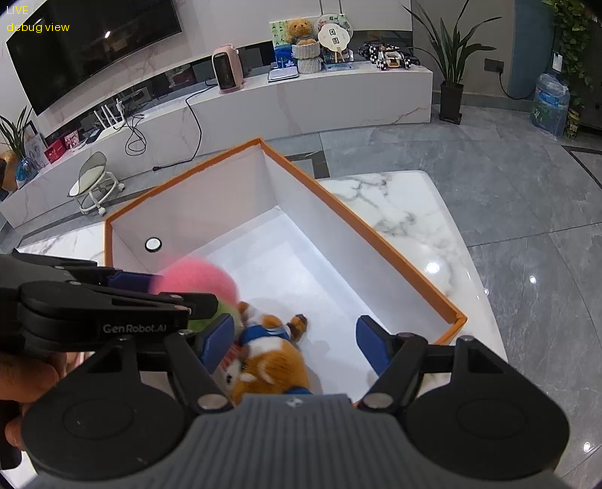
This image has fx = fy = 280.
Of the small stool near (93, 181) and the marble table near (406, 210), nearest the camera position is the marble table.
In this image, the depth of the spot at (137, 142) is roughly 50.5 in.
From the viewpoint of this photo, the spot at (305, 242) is 13.7 in away.
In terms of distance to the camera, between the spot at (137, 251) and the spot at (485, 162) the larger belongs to the spot at (485, 162).
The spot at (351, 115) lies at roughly 50.1 in from the camera.
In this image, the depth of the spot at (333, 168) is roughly 44.0 in.
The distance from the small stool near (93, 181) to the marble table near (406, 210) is 59.8 in.
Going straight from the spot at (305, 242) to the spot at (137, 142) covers 55.7 in.
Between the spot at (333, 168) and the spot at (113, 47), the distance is 53.9 in.
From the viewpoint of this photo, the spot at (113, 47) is 37.6 in away.
